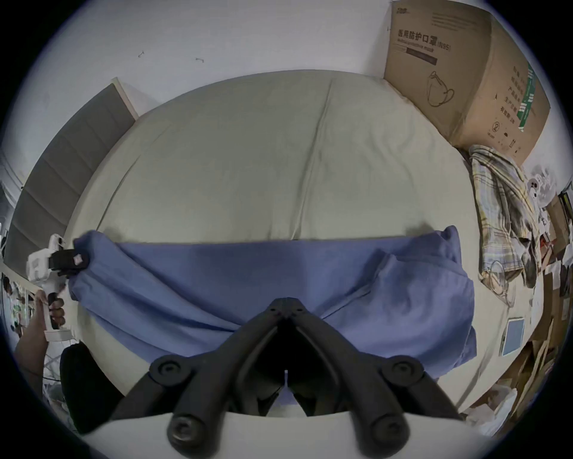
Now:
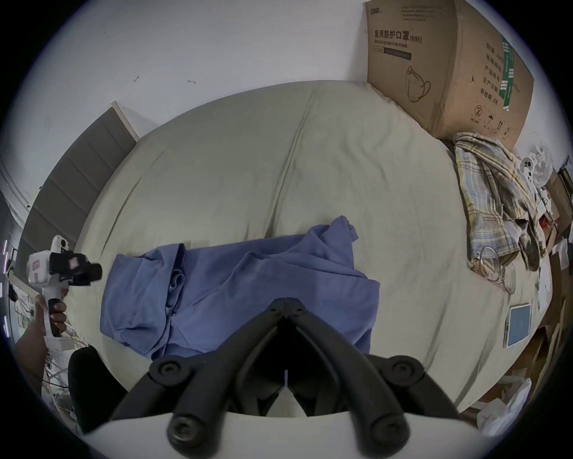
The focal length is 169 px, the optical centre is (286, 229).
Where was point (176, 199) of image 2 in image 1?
[181, 182]
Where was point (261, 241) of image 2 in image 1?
[285, 241]
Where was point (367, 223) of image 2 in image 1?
[397, 227]
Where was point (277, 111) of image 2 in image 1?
[295, 97]
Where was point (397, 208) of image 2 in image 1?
[423, 214]
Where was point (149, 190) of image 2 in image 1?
[149, 170]
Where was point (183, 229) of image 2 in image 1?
[189, 217]
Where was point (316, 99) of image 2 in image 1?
[335, 90]
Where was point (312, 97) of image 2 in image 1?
[331, 87]
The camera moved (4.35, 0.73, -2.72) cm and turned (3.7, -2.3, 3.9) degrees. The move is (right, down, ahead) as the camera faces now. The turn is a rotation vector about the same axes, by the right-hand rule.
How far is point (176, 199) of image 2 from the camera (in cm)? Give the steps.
Match in image 1: (181, 182)
Lens distortion: too large to triangulate
Depth ≈ 30.3 cm
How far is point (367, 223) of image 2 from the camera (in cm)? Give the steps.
Match in image 1: (397, 227)
Lens distortion: too large to triangulate
Depth ≈ 21.3 cm
